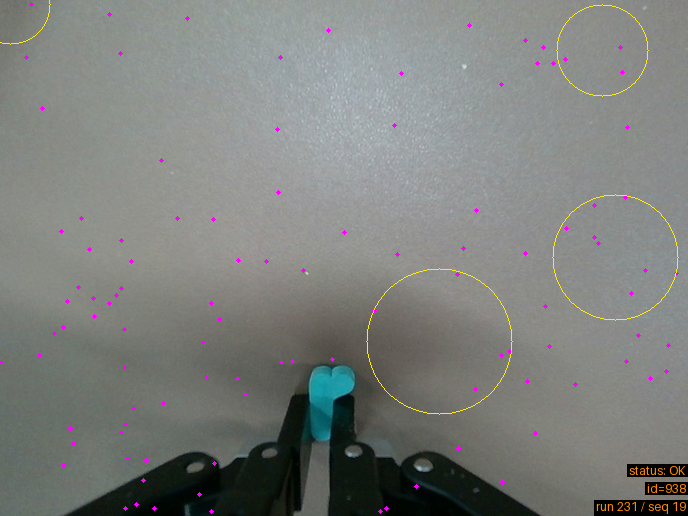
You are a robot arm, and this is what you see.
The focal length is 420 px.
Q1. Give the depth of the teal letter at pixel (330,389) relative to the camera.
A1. 15cm.

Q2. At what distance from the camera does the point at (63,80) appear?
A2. 15cm.

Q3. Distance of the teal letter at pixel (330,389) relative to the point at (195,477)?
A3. 5cm.

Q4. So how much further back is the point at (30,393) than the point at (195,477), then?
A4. 5cm.

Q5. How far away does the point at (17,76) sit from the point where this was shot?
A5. 15cm.

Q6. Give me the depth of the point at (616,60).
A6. 15cm.

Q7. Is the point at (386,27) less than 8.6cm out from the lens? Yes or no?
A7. No.

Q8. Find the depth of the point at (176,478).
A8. 10cm.

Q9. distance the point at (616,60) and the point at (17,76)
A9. 21cm.

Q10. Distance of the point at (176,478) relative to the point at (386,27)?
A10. 15cm.

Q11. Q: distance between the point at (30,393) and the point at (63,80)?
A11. 12cm.

